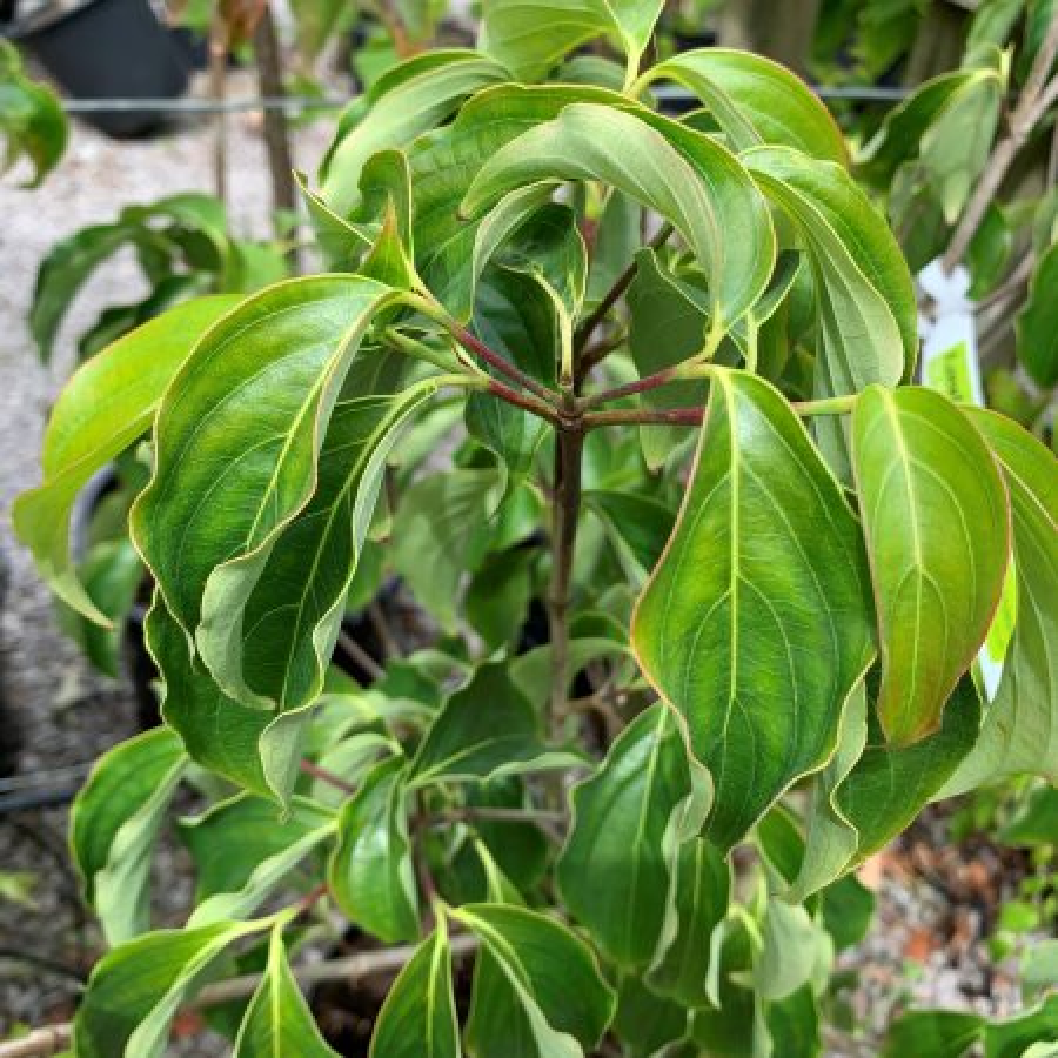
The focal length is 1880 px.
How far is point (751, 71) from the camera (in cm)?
41.9
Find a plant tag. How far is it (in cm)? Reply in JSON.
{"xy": [962, 386], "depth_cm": 50.7}
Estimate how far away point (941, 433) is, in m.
0.339
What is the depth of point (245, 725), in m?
0.388
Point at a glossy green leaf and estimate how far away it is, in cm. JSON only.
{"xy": [755, 603], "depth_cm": 35.0}
